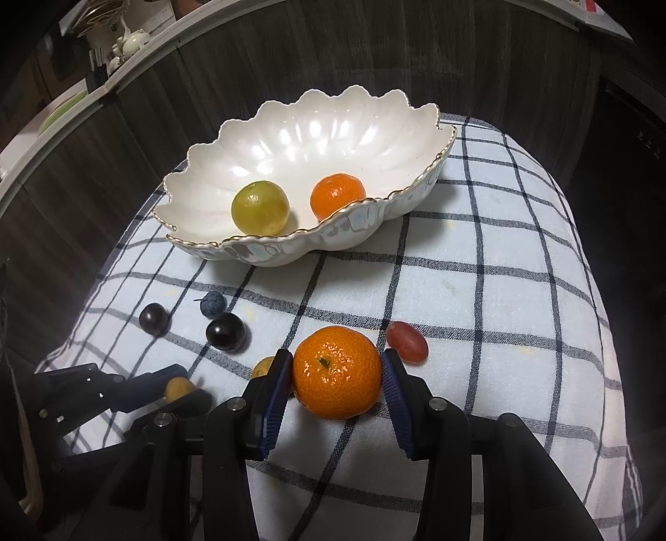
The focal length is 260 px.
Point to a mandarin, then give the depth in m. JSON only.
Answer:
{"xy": [337, 371], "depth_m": 0.105}

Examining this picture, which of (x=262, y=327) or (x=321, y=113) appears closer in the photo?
(x=262, y=327)

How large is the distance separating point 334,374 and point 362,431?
0.168 ft

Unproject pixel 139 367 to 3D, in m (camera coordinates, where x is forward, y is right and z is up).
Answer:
(0.171, -0.175, -0.071)

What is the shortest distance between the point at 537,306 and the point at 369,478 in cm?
15.4

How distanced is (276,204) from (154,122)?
815 mm

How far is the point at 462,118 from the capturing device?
0.294m

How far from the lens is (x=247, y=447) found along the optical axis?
63 mm

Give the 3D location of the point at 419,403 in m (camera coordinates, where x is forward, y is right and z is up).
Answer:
(0.079, 0.029, -0.040)

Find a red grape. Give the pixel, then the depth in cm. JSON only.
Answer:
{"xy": [407, 342], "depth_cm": 13.8}

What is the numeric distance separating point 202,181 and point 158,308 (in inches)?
6.04

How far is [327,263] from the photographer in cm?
19.8

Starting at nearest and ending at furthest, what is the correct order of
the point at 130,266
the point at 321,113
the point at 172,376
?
the point at 172,376 → the point at 130,266 → the point at 321,113

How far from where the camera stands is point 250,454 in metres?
0.063

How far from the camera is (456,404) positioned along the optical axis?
124 mm

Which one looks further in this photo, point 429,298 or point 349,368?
point 429,298

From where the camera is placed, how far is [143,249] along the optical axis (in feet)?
0.857

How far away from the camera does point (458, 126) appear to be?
285mm

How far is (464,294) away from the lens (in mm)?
159
